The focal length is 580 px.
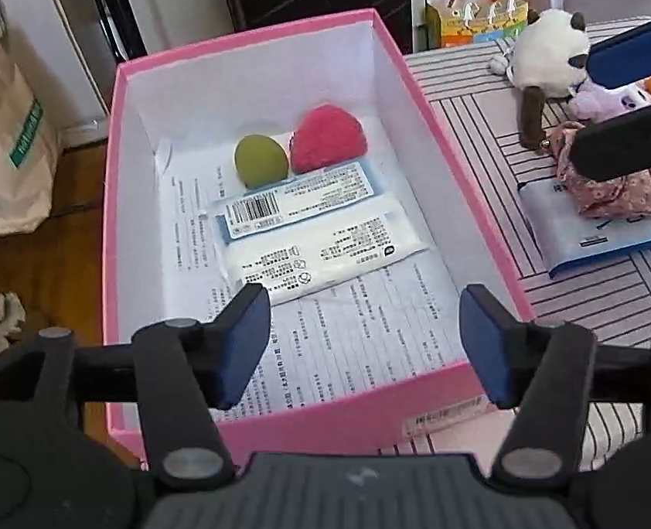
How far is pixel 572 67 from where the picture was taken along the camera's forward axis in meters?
0.439

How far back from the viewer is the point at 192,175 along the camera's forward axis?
1.546 ft

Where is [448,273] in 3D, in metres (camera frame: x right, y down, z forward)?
(0.084, 0.007, 0.391)

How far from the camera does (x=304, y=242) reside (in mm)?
399

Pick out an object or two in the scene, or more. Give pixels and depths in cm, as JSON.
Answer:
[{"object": "plush cat", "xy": [544, 55], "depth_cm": 44.4}, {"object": "blue tissue pack", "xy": [625, 237], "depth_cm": 37.7}, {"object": "pink box", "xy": [278, 416], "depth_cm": 24.2}, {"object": "green egg-shaped soft toy", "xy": [260, 158], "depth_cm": 43.6}, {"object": "white packet", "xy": [332, 254], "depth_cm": 39.1}, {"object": "red plush", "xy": [328, 139], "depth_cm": 43.7}]

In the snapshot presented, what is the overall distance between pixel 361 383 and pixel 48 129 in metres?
1.086

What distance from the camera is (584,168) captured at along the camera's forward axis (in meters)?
0.157

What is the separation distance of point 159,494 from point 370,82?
17.18 inches

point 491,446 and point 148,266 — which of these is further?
point 148,266

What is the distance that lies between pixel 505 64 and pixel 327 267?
27.0cm

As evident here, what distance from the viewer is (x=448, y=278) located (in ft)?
1.277

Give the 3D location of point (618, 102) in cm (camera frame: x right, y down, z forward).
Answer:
(24.3, -12.7, 42.2)

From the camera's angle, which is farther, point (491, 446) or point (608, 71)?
point (491, 446)

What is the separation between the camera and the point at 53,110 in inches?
52.60

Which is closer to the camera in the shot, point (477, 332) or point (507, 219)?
point (477, 332)

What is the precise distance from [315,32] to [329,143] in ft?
0.283

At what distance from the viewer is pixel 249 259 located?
0.394m

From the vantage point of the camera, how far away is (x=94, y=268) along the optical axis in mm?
1245
